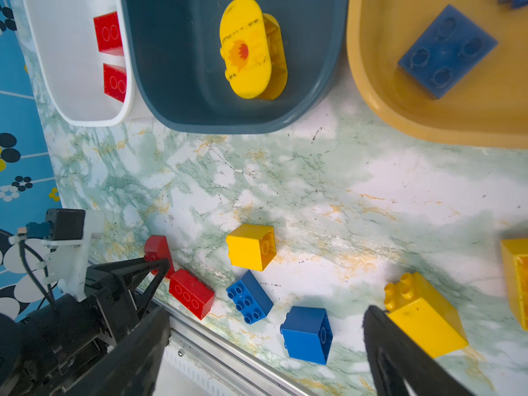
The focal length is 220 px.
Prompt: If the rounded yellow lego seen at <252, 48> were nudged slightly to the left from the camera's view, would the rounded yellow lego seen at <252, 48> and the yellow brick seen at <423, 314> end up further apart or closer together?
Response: Further apart.

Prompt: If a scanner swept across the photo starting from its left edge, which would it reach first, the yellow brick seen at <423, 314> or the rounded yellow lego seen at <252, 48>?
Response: The rounded yellow lego.

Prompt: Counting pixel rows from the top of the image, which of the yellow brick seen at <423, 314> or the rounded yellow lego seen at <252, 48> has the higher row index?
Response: The yellow brick.

